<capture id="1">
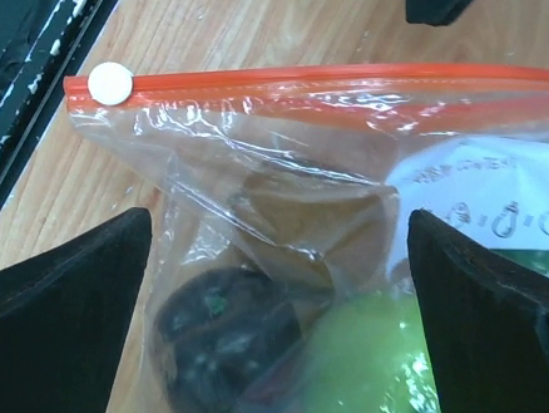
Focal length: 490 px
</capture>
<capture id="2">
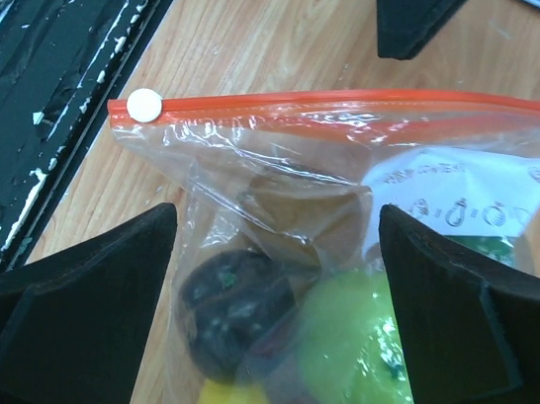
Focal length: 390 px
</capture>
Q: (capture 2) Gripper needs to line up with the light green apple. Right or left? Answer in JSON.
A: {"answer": "right"}
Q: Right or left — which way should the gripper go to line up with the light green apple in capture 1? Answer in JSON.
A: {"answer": "right"}
